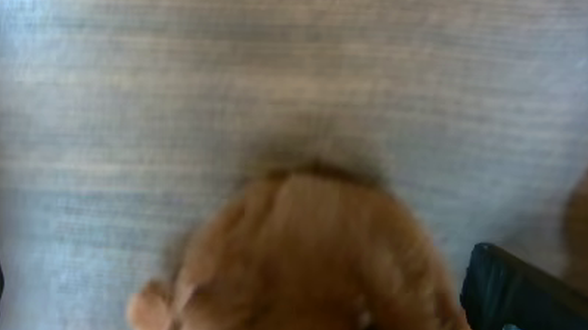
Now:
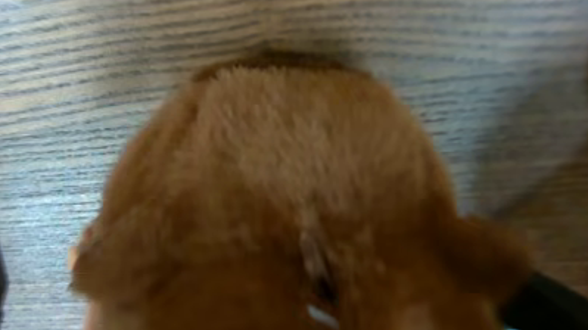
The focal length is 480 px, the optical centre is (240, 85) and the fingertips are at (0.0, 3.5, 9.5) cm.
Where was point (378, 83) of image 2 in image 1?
[399, 203]
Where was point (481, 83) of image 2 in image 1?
[477, 218]
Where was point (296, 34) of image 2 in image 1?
[342, 155]
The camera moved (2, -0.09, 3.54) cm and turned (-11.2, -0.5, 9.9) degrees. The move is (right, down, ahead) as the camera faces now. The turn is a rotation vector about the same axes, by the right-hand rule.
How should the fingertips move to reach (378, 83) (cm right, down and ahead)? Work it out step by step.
Same point in image 1: (399, 203)
Lens distortion: small
Corrected for the turn = (399, 203) rotated by (11.2, 0.5, -9.9) degrees = (410, 79)
Parallax in x = 410 - 378 = 32 px
Pixels from centre = 410 - 240 = 170 px
Depth = (focal length * move right - pixels from centre * move ahead) / parallax = (480 * 2 - 170 * 3.54) / 32 = (960 - 601.8) / 32 = 358.2 / 32 = 11.2 cm
Right of the camera = (x - centre x) * depth / focal length = (378 - 240) * 11.2 / 480 = 3.2 cm
Down from the camera = (y - centre y) * depth / focal length = (83 - 85) * 11.2 / 480 = 0.0 cm
Offset = (right, down, depth) - fingertips = (3.2, 0.0, 11.2) - (0.0, 3.5, 9.5) = (3.2, -3.5, 1.7) cm
Between the fingers? no
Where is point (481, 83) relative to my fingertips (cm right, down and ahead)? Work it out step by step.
Same point in image 1: (477, 218)
Lens distortion: small
Corrected for the turn = (477, 218) rotated by (11.2, 0.5, -9.9) degrees = (487, 80)
Parallax in x = 487 - 481 = 6 px, too small to triangulate
Depth ~ 11.3 cm
Right of the camera = (x - centre x) * depth / focal length = (481 - 240) * 11.3 / 480 = 5.7 cm
Down from the camera = (y - centre y) * depth / focal length = (83 - 85) * 11.3 / 480 = 0.0 cm
Offset = (right, down, depth) - fingertips = (5.7, 0.0, 11.3) - (0.0, 3.5, 9.5) = (5.7, -3.5, 1.8) cm
Between the fingers? no
